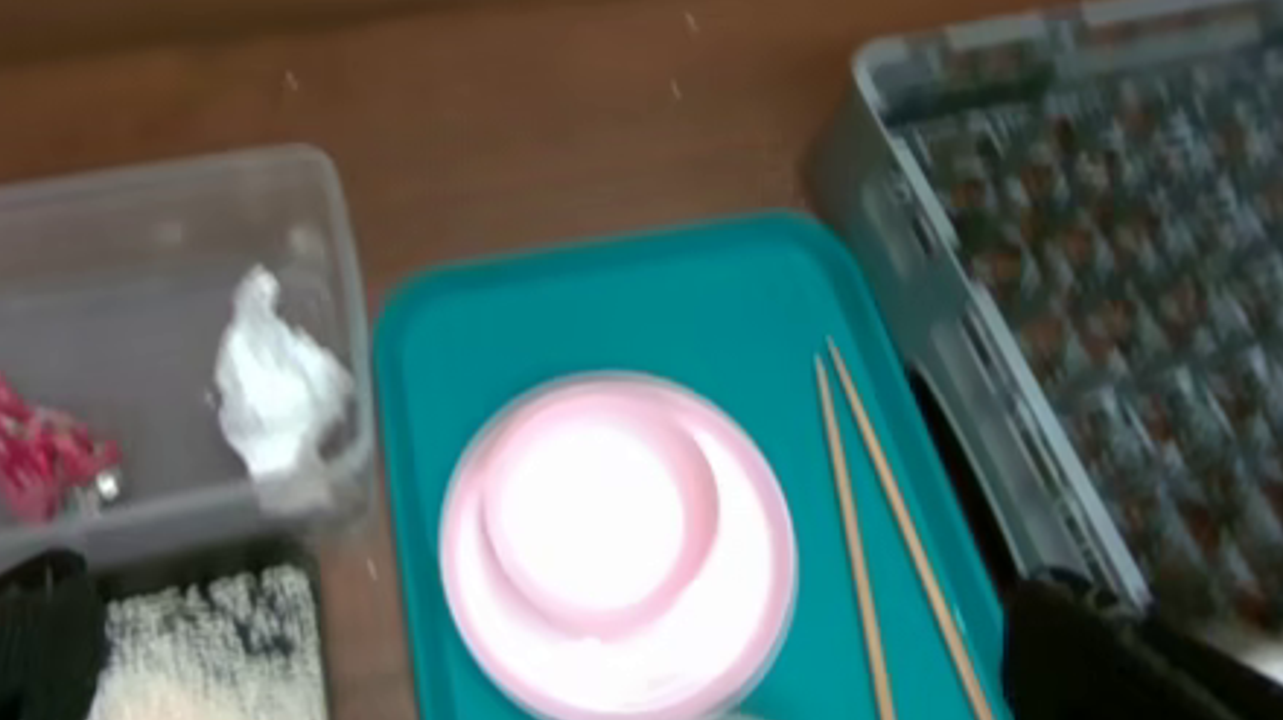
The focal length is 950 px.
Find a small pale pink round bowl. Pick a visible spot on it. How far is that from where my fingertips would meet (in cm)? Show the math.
Where the fingertips would meet: pixel (547, 603), depth ≈ 9.5 cm
Small pale pink round bowl: pixel (596, 482), depth ≈ 51.8 cm
Forward = object depth − fingertip depth = 51.8 − 9.5 = 42.3 cm
Right of the fingertips ≈ 2.2 cm
Down from the fingertips ≈ 8.3 cm
Straight-line distance = √(forward² + right² + down²) = √(42.3² + 2.2² + 8.3²) = 43.2 cm
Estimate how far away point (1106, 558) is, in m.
0.434
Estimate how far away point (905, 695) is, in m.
0.486
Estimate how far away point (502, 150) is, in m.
0.644
